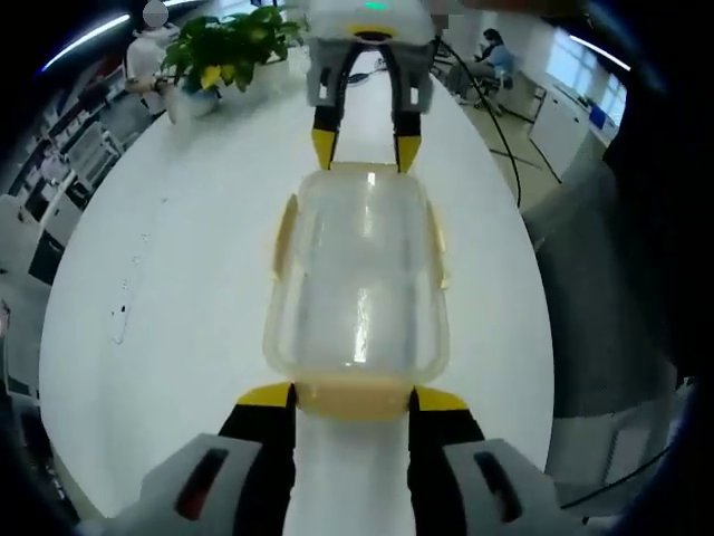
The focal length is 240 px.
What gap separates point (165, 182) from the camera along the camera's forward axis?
0.34m

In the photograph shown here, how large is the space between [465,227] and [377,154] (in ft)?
0.58

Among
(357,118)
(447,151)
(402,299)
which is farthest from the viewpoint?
(357,118)

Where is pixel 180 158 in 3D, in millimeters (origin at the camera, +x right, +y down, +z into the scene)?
(-393, -270, 377)

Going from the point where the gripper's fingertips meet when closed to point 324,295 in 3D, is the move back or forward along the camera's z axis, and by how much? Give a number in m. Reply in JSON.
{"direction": "forward", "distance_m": 0.060}

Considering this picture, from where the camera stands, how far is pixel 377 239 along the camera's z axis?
19.4 cm

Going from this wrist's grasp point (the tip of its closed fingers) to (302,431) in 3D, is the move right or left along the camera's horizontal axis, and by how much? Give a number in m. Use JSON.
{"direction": "left", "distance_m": 0.043}

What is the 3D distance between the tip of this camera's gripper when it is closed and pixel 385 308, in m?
0.07

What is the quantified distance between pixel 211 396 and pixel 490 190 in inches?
17.98

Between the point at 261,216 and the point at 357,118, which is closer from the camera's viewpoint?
the point at 261,216

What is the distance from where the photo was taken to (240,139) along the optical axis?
0.38 m

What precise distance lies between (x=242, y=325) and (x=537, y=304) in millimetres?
341

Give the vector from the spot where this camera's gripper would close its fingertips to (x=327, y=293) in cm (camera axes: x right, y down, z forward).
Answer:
(-1.8, -3.8, 6.1)

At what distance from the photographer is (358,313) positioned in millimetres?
180

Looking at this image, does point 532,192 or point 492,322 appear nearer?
point 492,322

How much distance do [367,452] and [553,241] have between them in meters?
0.36

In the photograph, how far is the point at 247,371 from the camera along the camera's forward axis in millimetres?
201

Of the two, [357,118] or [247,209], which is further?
[357,118]

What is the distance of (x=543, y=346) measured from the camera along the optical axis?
0.20 m

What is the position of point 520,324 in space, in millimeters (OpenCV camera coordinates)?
(190, 54, 215)

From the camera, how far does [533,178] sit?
170.7cm

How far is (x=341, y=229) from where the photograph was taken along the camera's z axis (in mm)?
196

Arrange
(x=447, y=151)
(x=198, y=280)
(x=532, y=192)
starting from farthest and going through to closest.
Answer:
(x=532, y=192) > (x=447, y=151) > (x=198, y=280)

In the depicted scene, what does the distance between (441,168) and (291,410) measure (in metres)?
0.36

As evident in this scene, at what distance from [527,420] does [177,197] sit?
0.60 m

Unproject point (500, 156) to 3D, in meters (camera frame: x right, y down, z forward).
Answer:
(1.466, -1.196, 1.787)

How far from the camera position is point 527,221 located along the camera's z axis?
0.925 ft
